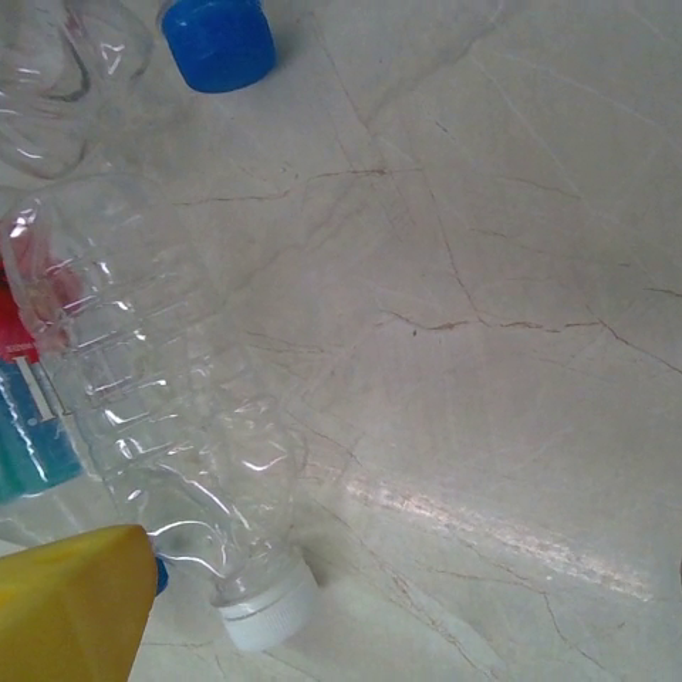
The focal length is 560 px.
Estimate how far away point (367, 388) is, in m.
0.188
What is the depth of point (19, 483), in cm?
18.1
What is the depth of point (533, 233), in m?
0.164
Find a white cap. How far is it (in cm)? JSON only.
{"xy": [262, 621], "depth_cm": 17.6}
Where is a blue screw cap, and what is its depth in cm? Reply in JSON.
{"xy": [220, 39], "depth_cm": 16.0}
